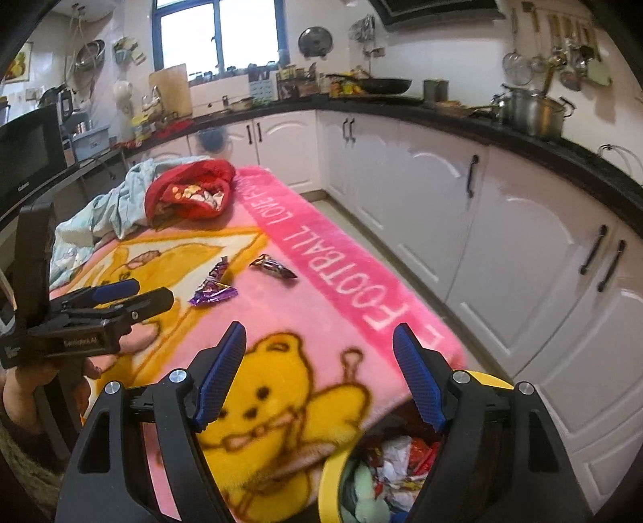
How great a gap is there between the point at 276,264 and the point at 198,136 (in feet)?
4.338

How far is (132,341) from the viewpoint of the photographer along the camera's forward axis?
0.245m

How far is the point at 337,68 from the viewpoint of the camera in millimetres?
1640

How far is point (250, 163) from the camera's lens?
144.3 cm

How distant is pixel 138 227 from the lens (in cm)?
50.3

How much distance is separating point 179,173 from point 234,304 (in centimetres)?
33.7

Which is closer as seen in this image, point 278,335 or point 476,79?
point 278,335

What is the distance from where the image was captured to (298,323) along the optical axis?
0.268m

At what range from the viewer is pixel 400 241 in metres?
1.046

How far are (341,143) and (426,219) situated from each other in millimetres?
704

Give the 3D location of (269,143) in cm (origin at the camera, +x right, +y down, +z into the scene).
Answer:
(-31.3, -76.3, 140.9)

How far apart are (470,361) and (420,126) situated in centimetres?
84.4

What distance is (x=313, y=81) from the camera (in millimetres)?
1621

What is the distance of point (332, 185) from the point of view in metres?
1.572

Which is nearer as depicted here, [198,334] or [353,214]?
[198,334]

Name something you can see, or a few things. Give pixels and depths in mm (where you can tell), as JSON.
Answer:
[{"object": "crumpled purple wrapper", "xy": [213, 288], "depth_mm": 300}, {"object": "pale blue cloth", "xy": [105, 209]}, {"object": "red cloth", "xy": [191, 193], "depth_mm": 419}, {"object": "darker twisted wrapper", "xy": [273, 266], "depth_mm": 327}, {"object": "yellow-rimmed bin", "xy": [334, 475], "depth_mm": 173}, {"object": "pink cartoon blanket", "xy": [322, 318], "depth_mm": 271}]

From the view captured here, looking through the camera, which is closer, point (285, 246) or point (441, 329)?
point (441, 329)

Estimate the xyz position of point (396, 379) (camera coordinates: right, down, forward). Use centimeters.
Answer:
(7.3, 11.0, 20.8)
